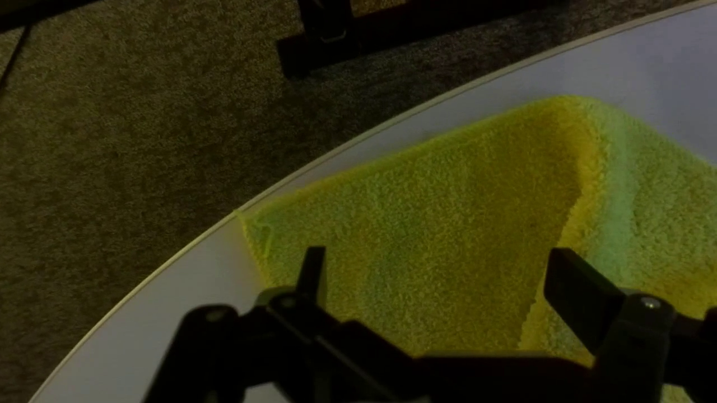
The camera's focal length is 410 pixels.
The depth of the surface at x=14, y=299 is 1185 mm.
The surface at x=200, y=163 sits 1020 mm from the camera.
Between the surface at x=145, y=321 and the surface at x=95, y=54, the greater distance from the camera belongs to the surface at x=95, y=54.
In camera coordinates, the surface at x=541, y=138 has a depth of 175 mm.
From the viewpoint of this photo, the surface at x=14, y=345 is 1216 mm away.
